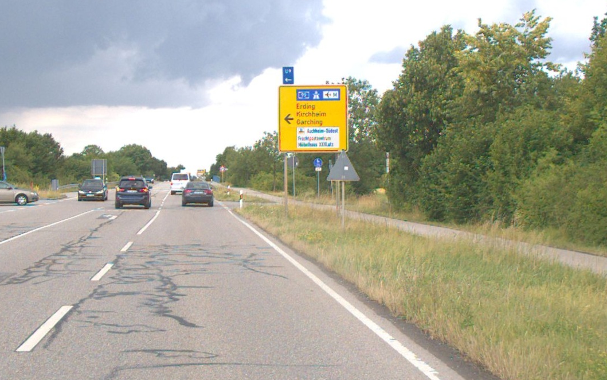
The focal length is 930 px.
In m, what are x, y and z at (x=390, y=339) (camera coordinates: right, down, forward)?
(0.83, 1.37, 9.03)

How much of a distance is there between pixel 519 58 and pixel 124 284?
25.5 metres

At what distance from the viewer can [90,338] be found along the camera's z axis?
8.79m

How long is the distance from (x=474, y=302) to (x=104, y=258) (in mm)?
9913

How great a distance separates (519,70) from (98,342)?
1183 inches

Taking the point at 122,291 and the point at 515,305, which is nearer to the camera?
the point at 515,305

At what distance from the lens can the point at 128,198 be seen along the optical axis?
47.5 meters

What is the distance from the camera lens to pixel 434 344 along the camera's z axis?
886cm

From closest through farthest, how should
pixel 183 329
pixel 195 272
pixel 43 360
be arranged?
pixel 43 360 < pixel 183 329 < pixel 195 272

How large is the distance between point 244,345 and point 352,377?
158cm

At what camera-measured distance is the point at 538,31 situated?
36.1 metres

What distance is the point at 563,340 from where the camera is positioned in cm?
743

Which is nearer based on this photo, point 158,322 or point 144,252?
point 158,322

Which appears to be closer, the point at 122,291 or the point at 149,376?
the point at 149,376

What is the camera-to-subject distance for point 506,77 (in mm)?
35550

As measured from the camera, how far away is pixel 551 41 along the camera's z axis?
1404 inches

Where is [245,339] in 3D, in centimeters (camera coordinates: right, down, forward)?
(-56, 137, 892)

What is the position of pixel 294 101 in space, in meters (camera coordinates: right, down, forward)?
(-0.34, -3.12, 34.55)

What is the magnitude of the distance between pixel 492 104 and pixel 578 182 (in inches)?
463

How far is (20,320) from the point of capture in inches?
385

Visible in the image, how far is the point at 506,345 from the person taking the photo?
7.68 meters

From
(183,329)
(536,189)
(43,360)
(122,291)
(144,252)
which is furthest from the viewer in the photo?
(536,189)

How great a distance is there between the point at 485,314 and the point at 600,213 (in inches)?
612
